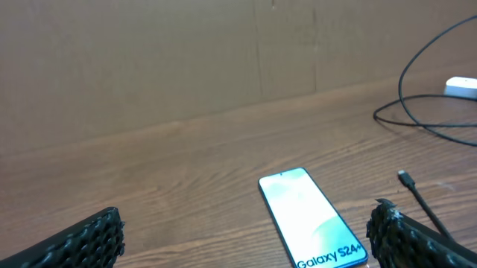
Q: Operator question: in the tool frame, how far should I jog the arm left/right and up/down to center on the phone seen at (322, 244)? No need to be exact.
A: Right: 88 mm, down: 144 mm.
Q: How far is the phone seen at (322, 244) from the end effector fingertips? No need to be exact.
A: 200 mm.
